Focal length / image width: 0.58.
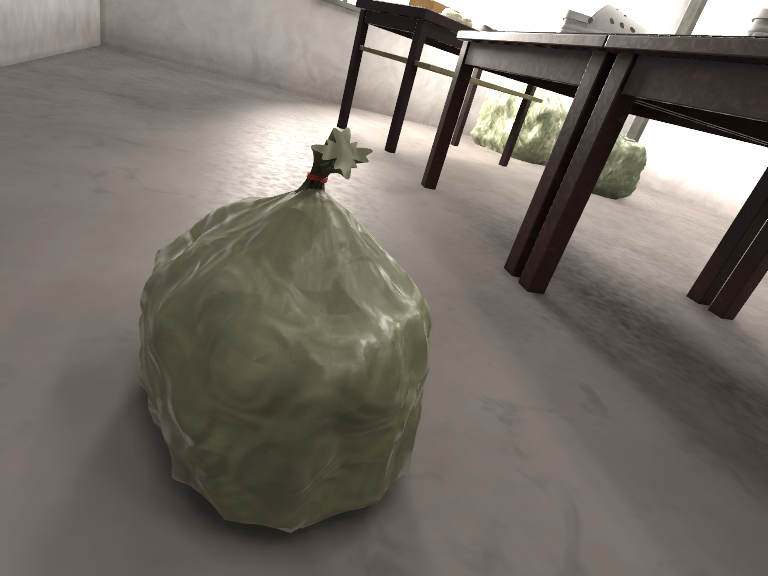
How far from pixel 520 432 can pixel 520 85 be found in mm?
4695

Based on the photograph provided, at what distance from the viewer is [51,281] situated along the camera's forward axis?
35.90 inches

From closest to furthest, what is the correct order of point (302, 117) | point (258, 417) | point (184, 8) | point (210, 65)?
point (258, 417) → point (302, 117) → point (184, 8) → point (210, 65)

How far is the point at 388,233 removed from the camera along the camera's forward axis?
1694mm

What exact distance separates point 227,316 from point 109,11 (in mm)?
5172

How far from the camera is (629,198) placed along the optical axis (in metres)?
4.432

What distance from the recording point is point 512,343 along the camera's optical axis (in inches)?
46.61

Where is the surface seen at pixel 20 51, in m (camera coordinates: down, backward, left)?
(-1.391, -2.673, 2.138)

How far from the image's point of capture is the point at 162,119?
2.353 m

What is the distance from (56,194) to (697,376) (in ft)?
6.156

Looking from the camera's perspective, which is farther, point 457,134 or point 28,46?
point 457,134

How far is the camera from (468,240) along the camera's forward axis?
73.80 inches

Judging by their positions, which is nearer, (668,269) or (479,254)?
(479,254)

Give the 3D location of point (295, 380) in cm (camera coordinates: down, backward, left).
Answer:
(8.9, -43.9, 8.6)

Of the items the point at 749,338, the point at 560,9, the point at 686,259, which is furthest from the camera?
the point at 560,9

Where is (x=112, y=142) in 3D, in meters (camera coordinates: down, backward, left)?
(-0.577, -1.802, 1.076)

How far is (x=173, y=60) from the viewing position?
4559mm

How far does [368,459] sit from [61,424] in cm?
43.8

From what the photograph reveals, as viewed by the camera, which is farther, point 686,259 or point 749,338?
point 686,259

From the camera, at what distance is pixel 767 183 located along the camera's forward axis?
1.719 meters

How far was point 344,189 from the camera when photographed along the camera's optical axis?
2.072 meters

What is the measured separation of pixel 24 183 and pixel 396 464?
132.3 cm

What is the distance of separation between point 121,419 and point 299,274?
38.2cm
